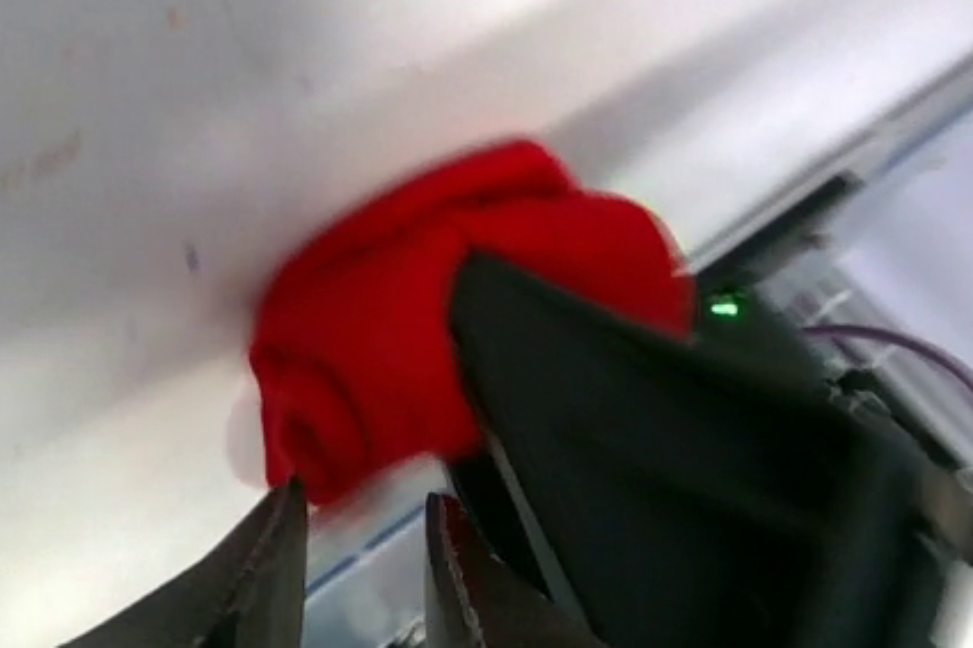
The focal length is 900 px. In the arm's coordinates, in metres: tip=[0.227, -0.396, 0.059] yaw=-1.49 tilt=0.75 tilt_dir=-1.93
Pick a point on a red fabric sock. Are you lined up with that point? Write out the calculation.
Red fabric sock: pixel (351, 340)
Going straight down, the gripper lands at: (272, 396)
Offset right in the picture ≈ 0.016 m
Offset up in the picture ≈ 0.003 m
Picture right, in the arm's axes = (cos(yaw), sin(yaw)) = (cos(-1.49), sin(-1.49)) = (0.081, -0.997)
Picture up, in the arm's axes = (-sin(yaw), cos(yaw)) = (0.997, 0.081)
Move = offset right × picture right + offset up × picture up = 0.016 × (0.081, -0.997) + 0.003 × (0.997, 0.081) = (0.004, -0.016) m
New position = tip + move = (0.227, -0.396) + (0.004, -0.016) = (0.231, -0.412) m
Distance to move = √(0.004² + (-0.016)²) = 0.016 m
Lined up (within 0.02 m)? 0.016 < 0.02, so yes
